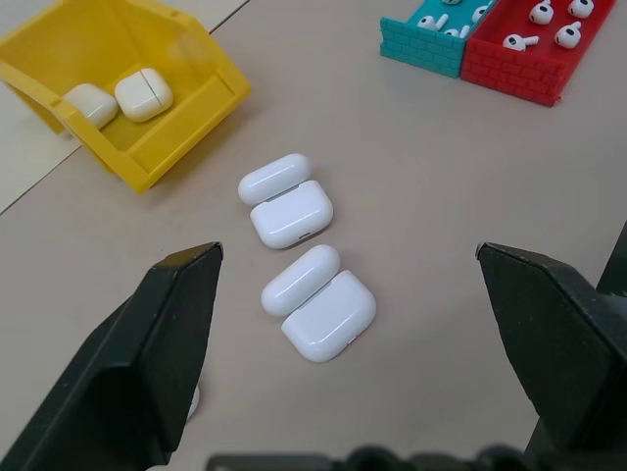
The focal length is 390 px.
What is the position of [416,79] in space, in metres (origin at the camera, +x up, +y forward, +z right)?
(0.123, 0.301, 0.081)

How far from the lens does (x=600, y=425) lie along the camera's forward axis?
2.39 inches

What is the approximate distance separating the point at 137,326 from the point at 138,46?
13.83 inches

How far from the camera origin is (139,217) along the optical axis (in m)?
0.27

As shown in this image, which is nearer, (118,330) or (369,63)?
(118,330)

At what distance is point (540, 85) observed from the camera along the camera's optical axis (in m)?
0.26

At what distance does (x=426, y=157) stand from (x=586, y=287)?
206 millimetres

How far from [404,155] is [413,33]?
101 millimetres

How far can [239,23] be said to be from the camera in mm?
372

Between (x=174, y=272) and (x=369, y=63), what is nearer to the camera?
(x=174, y=272)

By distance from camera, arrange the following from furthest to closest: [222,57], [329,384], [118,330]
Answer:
1. [222,57]
2. [329,384]
3. [118,330]

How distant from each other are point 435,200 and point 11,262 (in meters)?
0.30

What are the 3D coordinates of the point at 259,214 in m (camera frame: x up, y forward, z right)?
(0.014, 0.244, -0.034)

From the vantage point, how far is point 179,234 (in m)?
0.26

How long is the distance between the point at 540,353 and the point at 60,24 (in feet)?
1.29

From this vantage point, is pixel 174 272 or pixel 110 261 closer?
pixel 174 272

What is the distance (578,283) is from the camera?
70mm

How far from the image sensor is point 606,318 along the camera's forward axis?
0.06m

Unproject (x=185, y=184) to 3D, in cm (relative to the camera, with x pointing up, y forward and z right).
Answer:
(3.8, 28.2, -9.3)

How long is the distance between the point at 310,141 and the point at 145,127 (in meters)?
0.14

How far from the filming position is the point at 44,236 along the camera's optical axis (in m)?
0.28

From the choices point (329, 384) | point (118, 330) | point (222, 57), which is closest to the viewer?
point (118, 330)

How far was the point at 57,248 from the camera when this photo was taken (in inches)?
10.77
